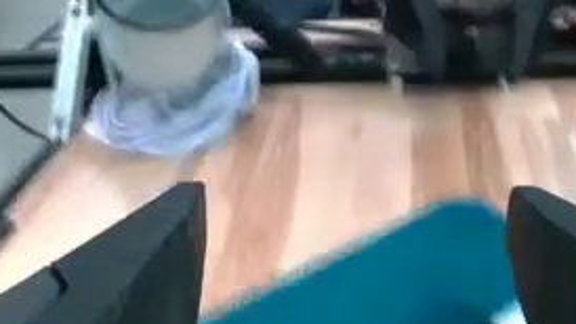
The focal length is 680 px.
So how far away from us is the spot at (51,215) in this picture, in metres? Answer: I'd estimate 0.550 m.
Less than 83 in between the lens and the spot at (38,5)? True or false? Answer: false
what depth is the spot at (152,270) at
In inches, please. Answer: 3.1 in.
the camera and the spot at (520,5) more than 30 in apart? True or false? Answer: false
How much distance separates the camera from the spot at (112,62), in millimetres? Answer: Roughly 582 mm from the viewpoint.
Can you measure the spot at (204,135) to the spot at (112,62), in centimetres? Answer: It comes to 10.3 cm.
